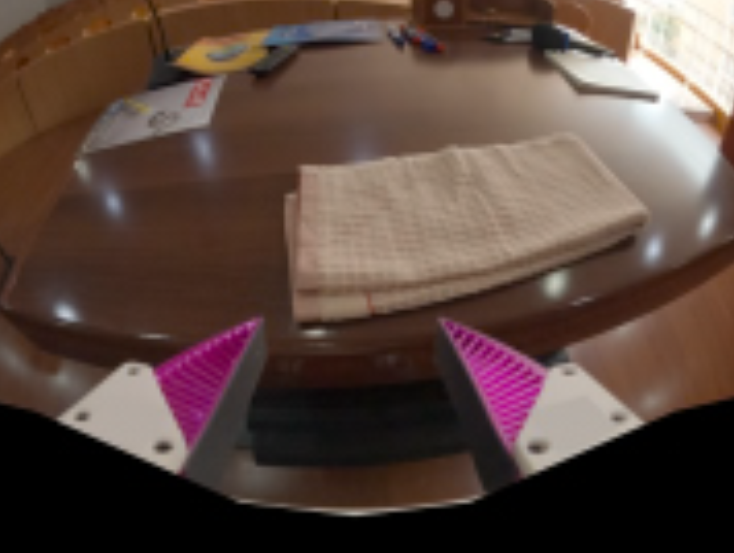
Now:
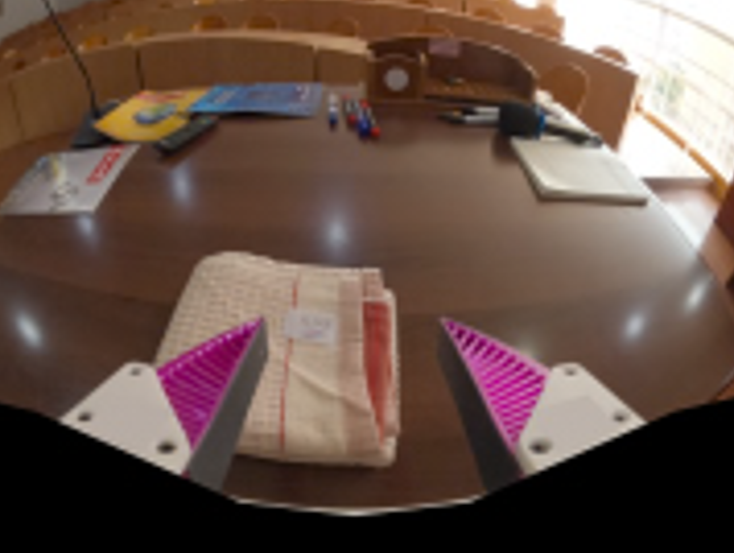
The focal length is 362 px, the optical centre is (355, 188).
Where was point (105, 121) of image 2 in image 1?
[180, 61]
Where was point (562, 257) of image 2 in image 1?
[607, 126]
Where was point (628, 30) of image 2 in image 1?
out of view
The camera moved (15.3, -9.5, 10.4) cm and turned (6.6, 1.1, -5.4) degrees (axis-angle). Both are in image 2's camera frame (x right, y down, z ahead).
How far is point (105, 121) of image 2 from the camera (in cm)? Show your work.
In image 1: (180, 61)
Lens distortion: too large to triangulate
Estimated depth: about 61.9 cm
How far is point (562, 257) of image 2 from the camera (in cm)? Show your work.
In image 1: (607, 126)
Lens distortion: too large to triangulate
Estimated depth: about 39.7 cm
